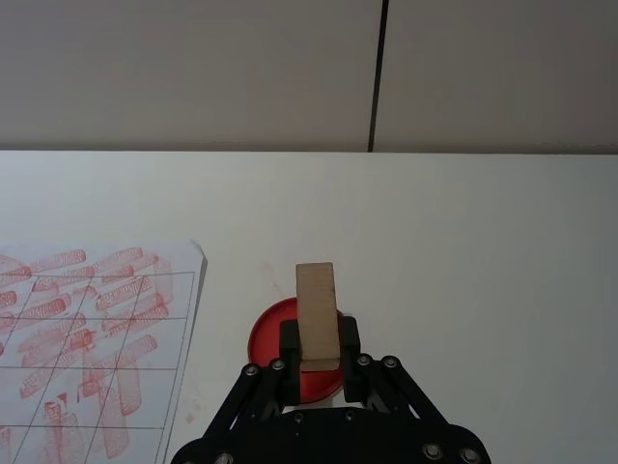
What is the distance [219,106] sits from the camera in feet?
1.150

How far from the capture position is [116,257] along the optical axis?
277 millimetres

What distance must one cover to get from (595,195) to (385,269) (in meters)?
0.193

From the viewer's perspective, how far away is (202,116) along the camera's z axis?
35.8 centimetres

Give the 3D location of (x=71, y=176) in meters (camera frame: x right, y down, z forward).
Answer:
(-0.209, -0.049, 0.330)

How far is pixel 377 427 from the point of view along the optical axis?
0.348 feet

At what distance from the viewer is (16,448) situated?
209 millimetres

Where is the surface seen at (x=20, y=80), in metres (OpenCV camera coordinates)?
(-0.264, -0.138, 0.342)

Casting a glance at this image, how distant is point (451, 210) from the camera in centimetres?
30.0

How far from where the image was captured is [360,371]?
0.145 meters

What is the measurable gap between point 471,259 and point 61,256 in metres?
0.301

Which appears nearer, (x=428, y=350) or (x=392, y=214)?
(x=428, y=350)

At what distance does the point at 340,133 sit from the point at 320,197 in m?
0.088

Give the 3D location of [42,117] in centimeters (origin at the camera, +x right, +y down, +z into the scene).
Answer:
(-26.4, -11.2, 36.8)

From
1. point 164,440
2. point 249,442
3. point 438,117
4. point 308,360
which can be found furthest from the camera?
point 438,117

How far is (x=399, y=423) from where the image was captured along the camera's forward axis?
107mm

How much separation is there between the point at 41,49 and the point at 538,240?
434 mm

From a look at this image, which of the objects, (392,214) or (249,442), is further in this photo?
(392,214)

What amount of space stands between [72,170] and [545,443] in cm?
40.4

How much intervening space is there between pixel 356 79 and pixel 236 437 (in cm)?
29.5

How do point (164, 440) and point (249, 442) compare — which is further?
point (164, 440)

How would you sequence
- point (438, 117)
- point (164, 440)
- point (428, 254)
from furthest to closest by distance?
point (438, 117) → point (428, 254) → point (164, 440)

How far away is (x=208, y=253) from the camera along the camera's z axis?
27.9 centimetres
